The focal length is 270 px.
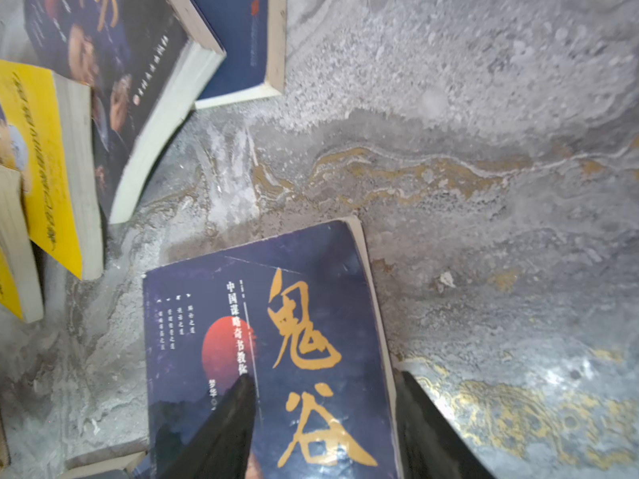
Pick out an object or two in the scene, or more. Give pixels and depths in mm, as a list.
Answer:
- grey marble-patterned tabletop (540, 206): 101 mm

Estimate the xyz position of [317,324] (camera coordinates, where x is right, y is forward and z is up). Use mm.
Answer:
(-1, 126, -37)

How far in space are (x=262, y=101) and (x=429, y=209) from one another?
0.111 m

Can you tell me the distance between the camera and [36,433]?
1.031 ft

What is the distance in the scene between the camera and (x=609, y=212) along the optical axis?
0.092 m

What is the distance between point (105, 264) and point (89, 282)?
1.25 inches

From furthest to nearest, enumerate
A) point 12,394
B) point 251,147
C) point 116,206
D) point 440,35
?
1. point 12,394
2. point 116,206
3. point 251,147
4. point 440,35

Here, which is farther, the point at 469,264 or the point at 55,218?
the point at 55,218

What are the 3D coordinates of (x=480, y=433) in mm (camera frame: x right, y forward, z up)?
(69, 113, -77)

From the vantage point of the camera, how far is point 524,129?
4.02 inches

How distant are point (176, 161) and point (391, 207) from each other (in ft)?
0.503

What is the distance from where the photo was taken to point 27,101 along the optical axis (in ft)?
0.683

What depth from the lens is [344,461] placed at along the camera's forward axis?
4.64 inches

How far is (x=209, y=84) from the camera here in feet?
0.522

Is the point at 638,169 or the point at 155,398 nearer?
the point at 638,169

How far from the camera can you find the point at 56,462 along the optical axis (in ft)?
0.964

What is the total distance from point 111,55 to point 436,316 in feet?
0.776

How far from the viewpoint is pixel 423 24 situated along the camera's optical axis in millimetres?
117
